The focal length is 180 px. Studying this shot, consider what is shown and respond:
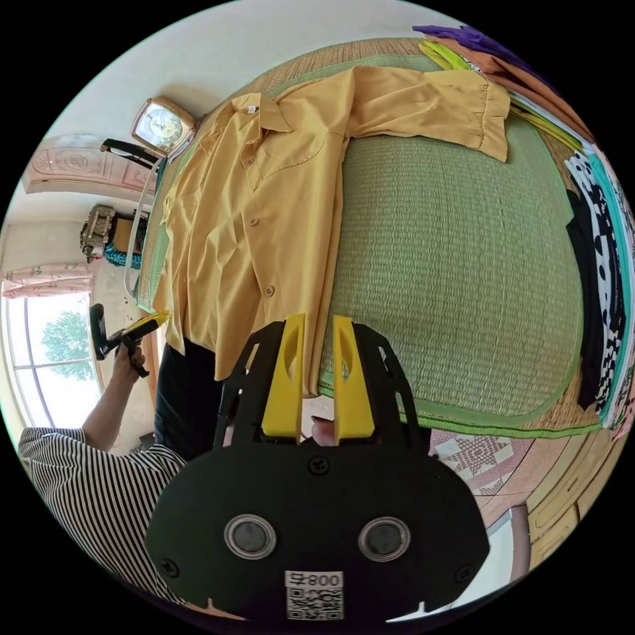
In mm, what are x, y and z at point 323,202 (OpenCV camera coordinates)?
(2, -132, 180)

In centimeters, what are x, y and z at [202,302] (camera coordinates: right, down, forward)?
(-21.8, -3.6, 30.1)

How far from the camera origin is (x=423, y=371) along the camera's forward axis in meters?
0.15

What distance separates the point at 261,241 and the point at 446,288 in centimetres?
21.5

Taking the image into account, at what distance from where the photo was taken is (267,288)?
22.3 cm

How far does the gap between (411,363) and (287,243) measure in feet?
0.62

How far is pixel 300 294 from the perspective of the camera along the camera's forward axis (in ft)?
0.67

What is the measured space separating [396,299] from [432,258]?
0.171 ft

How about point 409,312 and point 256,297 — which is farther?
point 256,297

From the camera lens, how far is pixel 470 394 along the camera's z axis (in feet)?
0.41

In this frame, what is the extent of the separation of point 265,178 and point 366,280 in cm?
21.1

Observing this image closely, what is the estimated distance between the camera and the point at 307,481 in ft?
0.13

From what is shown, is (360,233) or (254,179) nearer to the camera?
(360,233)

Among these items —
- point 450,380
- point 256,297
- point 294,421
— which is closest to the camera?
point 294,421

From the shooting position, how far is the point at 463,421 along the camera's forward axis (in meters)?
0.12

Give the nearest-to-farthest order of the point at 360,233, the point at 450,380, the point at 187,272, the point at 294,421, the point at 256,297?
the point at 294,421, the point at 450,380, the point at 360,233, the point at 256,297, the point at 187,272

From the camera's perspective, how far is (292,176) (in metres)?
0.20

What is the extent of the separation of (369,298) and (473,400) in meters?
0.14

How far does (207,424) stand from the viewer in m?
0.34

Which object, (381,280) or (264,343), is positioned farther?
(381,280)

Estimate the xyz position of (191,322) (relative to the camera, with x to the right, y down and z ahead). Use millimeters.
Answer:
(-257, 1, 316)

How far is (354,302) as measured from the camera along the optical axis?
18.4cm

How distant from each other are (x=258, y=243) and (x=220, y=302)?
0.11 m
